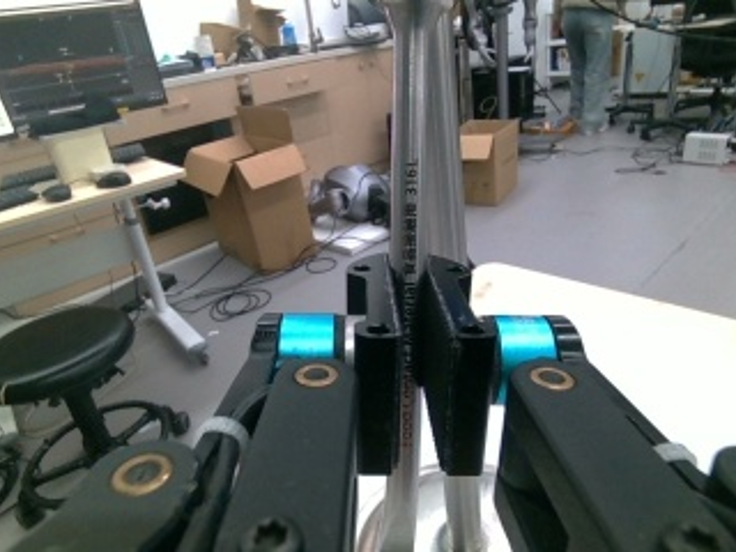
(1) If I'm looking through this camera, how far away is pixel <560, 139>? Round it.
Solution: 3.7 m
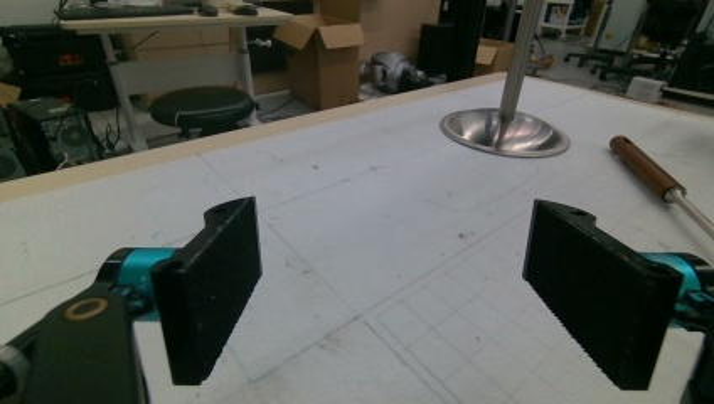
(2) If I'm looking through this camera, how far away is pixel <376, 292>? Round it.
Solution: 0.2 m
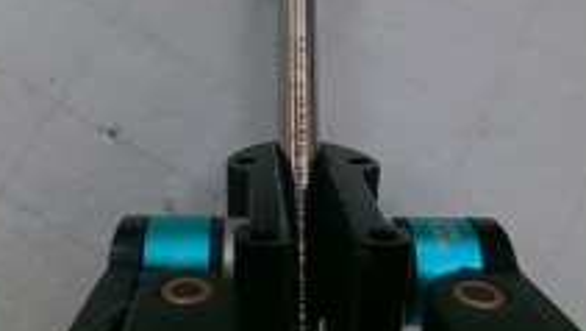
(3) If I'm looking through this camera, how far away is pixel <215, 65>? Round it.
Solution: 0.1 m
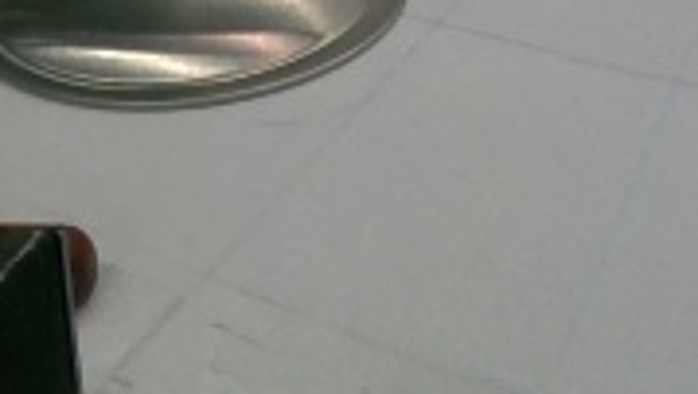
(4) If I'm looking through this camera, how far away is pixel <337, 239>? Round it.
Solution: 0.2 m
